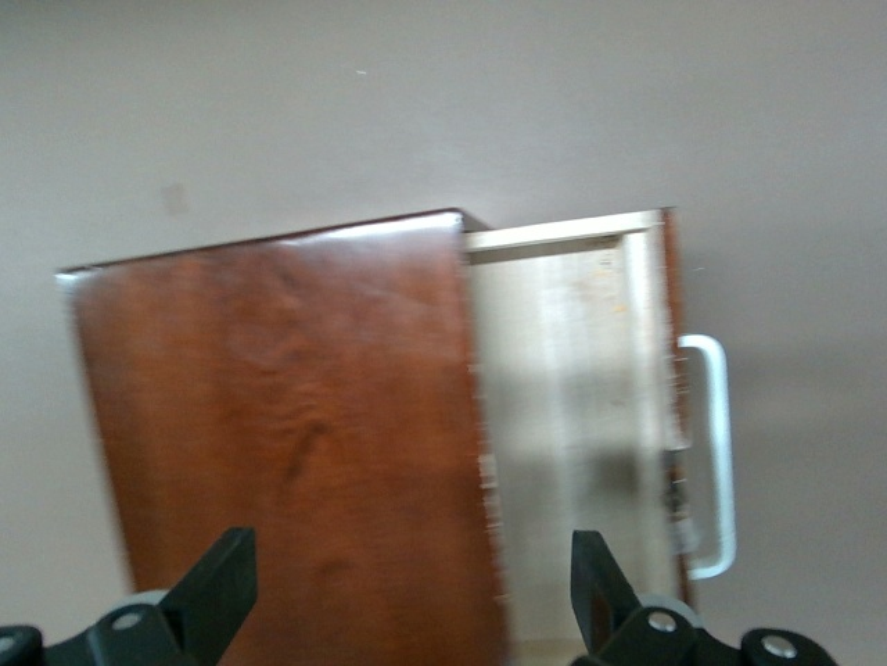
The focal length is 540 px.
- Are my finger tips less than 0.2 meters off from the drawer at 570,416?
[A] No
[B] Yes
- A
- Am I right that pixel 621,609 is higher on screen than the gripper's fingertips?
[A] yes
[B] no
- B
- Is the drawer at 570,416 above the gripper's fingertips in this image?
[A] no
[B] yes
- B
